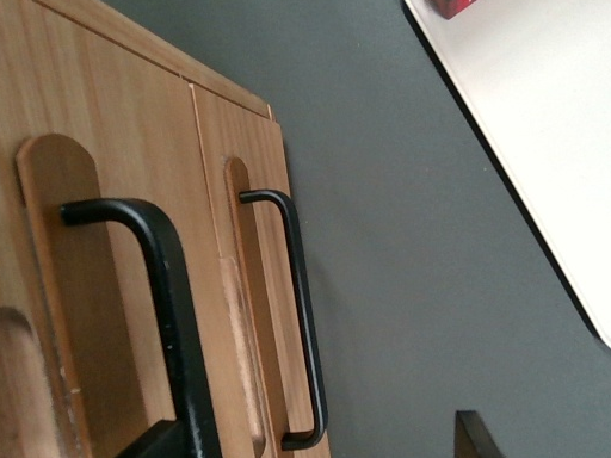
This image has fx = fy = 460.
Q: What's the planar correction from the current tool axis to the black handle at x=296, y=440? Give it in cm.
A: left: 2.2 cm, then down: 8.1 cm
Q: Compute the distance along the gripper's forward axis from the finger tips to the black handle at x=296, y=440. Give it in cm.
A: 13.4 cm
